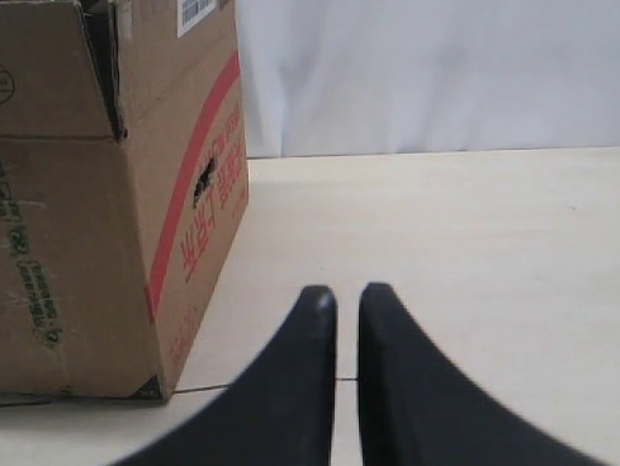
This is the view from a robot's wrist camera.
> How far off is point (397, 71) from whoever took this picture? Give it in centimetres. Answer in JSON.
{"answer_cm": 64}
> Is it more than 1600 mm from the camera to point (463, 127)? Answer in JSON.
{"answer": false}
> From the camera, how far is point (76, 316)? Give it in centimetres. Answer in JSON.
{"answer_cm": 34}
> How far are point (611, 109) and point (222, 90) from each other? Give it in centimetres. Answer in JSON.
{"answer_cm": 43}
